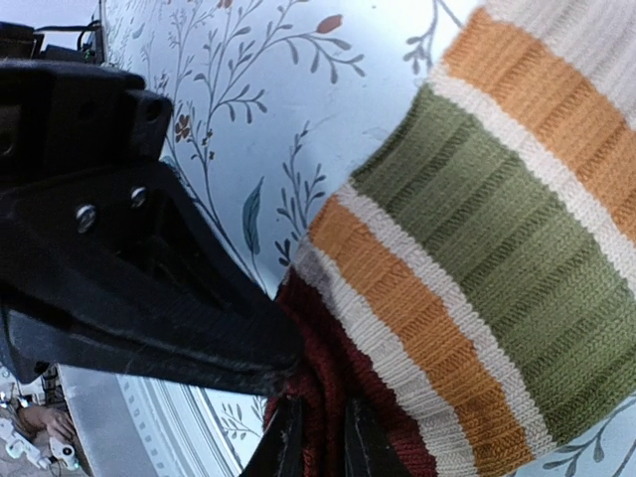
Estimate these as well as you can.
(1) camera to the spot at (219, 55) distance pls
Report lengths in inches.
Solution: 5.7in
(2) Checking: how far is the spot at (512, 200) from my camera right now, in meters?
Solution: 0.060m
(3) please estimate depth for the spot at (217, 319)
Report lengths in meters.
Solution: 0.074m
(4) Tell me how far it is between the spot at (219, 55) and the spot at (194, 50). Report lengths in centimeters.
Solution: 3.0cm
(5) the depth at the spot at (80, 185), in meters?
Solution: 0.069m
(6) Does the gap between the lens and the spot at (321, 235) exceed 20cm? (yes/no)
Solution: no
